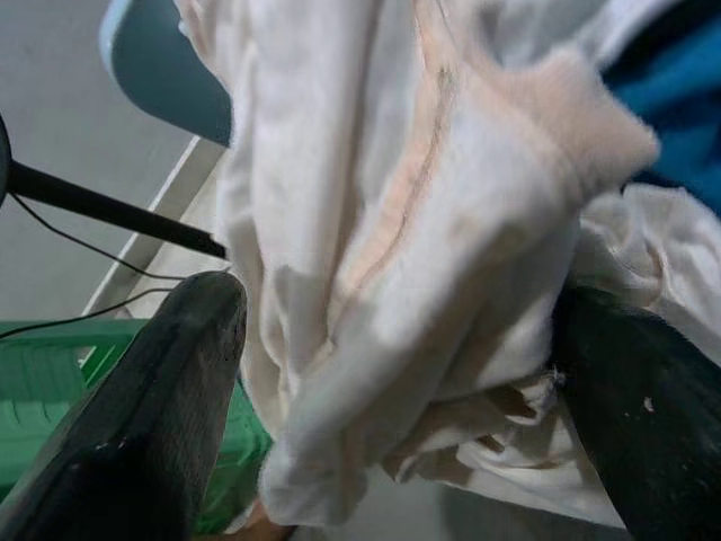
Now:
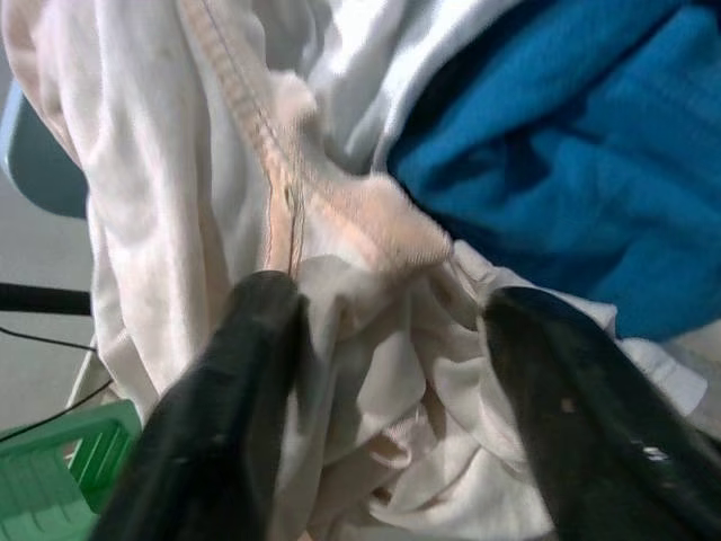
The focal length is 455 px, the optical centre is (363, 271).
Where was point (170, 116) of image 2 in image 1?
out of view
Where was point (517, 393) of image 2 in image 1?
on the gripper
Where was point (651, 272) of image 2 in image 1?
out of view
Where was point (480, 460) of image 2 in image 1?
hidden
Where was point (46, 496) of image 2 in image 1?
[57, 391]
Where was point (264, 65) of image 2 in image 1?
out of view
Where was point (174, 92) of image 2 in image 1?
out of view
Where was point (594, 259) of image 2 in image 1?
out of view
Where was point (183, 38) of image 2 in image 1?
out of view
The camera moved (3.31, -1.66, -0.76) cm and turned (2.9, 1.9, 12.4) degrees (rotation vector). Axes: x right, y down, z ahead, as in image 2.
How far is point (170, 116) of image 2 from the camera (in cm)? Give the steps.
In image 1: out of view, so can't triangulate
Depth ≈ 11.3 cm
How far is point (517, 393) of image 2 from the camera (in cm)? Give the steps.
In image 1: it moves with the camera, so can't triangulate
Depth ≈ 8.9 cm
